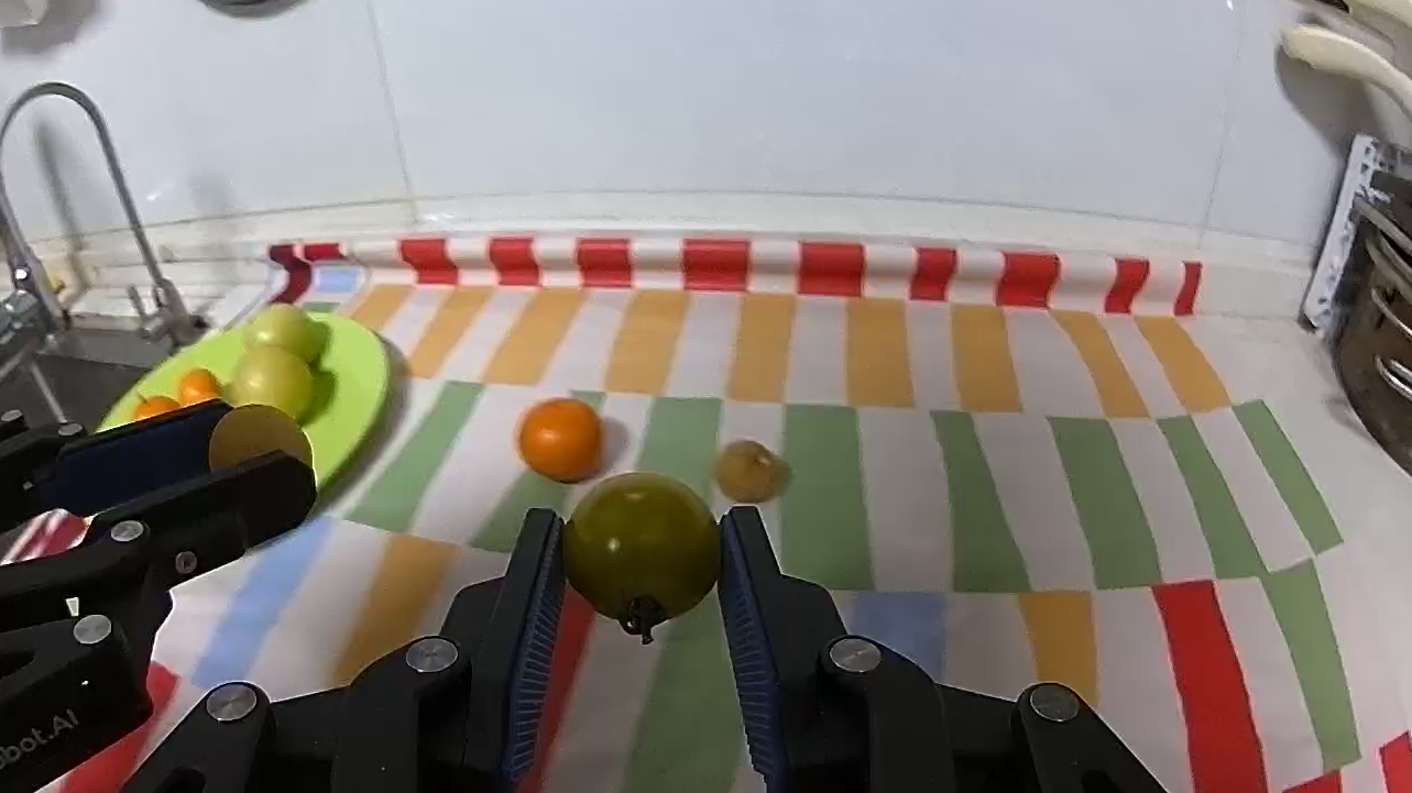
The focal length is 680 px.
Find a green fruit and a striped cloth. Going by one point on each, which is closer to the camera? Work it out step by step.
Green fruit: pixel (639, 542), depth ≈ 10.9 cm
Striped cloth: pixel (1025, 493), depth ≈ 27.9 cm
Comparison: 10.9 < 27.9
Answer: green fruit
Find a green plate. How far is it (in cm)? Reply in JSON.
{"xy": [352, 369], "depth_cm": 38.9}
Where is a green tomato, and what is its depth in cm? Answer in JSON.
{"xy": [285, 329], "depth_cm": 38.1}
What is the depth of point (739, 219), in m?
0.44
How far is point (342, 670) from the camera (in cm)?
23.5
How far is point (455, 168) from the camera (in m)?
0.46
